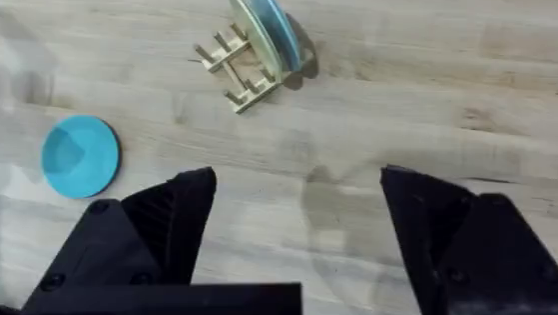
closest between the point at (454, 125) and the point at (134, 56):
point at (454, 125)
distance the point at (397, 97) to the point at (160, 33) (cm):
34
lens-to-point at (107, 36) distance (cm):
53
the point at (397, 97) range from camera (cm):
45
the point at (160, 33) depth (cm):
51
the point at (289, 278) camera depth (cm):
47
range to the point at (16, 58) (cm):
55
